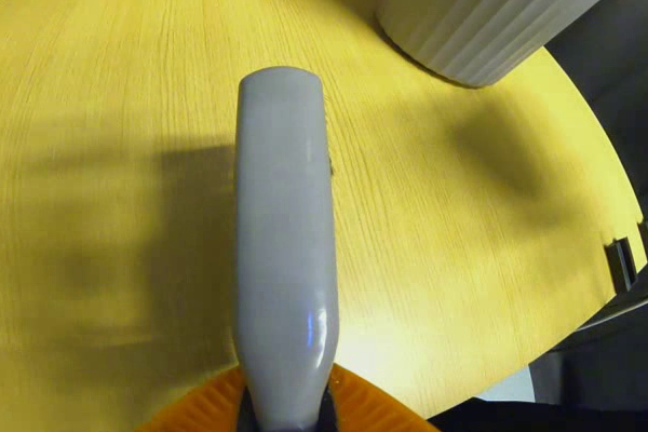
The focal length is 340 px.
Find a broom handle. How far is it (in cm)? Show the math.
Location: (283, 248)
Edge pixels: (234, 330), (338, 330)
Apparent size = 338 - 234 = 104 px
Actual size: about 3.0 cm
Distance from the camera = focal length * actual size / apparent size = 340 * 3.0 / 104 = 9.8 cm
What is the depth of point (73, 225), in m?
0.174
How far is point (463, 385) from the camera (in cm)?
19.7
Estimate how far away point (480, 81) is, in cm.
29.0
